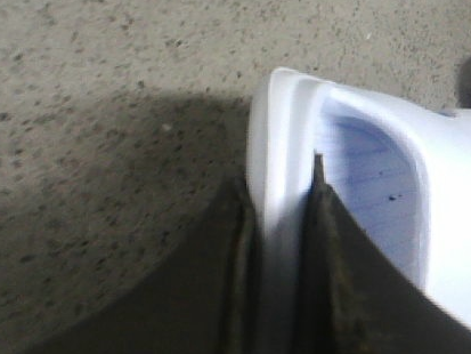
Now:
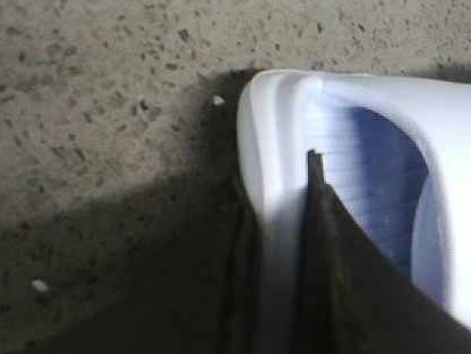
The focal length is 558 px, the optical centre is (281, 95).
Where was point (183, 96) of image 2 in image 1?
[141, 125]
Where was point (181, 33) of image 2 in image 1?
[139, 83]
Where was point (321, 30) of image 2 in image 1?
[240, 76]
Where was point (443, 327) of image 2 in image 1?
on the gripper
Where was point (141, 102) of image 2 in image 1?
[113, 130]
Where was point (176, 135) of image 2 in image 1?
[138, 149]
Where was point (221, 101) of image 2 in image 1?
[168, 127]
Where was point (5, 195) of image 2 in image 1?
[32, 187]
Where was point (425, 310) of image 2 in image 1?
on the gripper
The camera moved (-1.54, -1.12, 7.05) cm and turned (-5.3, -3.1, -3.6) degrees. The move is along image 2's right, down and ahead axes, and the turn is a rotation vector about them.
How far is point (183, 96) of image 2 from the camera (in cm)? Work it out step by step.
Match in image 1: (141, 125)
Lens distortion: small
With the camera's turn undone = (141, 125) rotated by (5.3, 3.1, 3.6) degrees = (173, 66)
Shift in y = 66 - 96 = -30 px
Pixels from centre = 66 - 95 = -29 px
Depth = (focal length × move down - pixels from centre × move ahead) / shift = (558 × (-1.12) - (-29) × 7.05) / (-30) = (-624.96 - (-204.45)) / (-30) = -420.51 / (-30) = 14.0 cm
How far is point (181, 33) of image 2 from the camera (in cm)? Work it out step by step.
Match in image 1: (139, 83)
Lens distortion: small
With the camera's turn undone = (139, 83) rotated by (5.3, 3.1, 3.6) degrees = (173, 24)
Shift in y = 24 - 33 = -9 px, too small to triangulate
Depth by eye ≈ 13.6 cm
